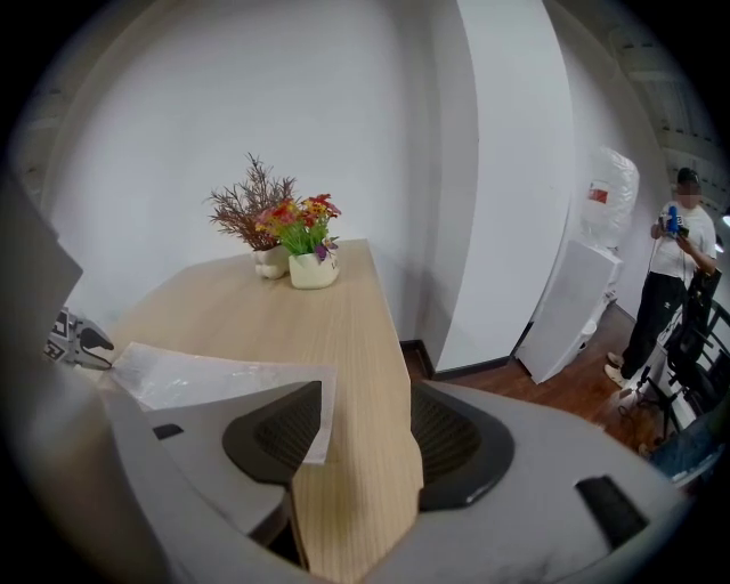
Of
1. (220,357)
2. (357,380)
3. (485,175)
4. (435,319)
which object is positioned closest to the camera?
(357,380)

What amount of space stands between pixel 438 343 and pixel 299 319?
2.473 feet

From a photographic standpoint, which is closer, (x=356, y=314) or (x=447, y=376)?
(x=356, y=314)

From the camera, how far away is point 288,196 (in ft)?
1.191

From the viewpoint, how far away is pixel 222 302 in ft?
1.133

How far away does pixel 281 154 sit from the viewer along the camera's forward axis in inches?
20.58

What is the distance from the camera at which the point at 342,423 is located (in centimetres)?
14.1

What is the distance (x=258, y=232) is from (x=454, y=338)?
0.859 m

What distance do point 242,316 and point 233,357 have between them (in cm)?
11.0

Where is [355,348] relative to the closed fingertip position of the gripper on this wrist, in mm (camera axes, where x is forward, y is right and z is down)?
(116, -9, 17)

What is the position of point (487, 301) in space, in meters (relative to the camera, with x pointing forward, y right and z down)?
(0.657, 0.518, 0.027)

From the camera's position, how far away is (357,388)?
0.173m

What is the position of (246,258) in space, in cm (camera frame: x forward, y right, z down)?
(64.0, -50.9, -15.7)

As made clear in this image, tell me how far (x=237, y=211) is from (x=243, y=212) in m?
0.014

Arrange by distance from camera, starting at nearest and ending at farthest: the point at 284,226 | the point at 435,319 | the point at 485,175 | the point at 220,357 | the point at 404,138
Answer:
the point at 220,357
the point at 284,226
the point at 485,175
the point at 404,138
the point at 435,319

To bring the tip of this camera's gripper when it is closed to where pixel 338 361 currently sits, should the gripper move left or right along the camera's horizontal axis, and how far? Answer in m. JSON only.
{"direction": "left", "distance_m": 0.029}

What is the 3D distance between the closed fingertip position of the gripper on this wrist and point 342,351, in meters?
0.117

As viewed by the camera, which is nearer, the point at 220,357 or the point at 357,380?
the point at 357,380

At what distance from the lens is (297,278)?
0.358m

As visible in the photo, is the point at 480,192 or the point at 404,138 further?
the point at 404,138

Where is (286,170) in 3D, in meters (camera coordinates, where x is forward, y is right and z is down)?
(0.559, -0.316, -0.492)

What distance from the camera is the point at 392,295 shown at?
2.946 ft

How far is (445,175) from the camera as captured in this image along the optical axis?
1.879ft

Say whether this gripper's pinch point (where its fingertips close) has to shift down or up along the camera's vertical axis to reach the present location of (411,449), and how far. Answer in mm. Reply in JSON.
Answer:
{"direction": "down", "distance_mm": 80}

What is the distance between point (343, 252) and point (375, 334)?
15.60 inches

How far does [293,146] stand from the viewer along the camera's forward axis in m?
0.514

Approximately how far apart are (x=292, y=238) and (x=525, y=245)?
803 millimetres
